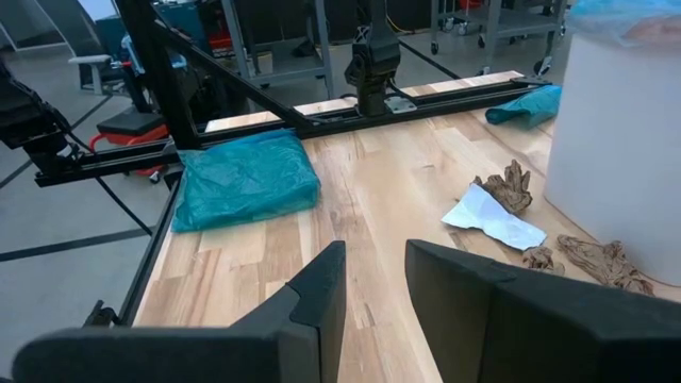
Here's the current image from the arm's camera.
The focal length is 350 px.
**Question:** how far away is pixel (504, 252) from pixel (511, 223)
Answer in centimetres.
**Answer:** Close to 4.7 centimetres.

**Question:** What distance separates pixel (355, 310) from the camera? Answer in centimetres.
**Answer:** Somewhere near 34.3 centimetres.

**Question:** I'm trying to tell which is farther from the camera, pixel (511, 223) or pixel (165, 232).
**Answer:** The more distant is pixel (165, 232).

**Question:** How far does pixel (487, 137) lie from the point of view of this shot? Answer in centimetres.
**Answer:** Estimated at 60.1 centimetres.

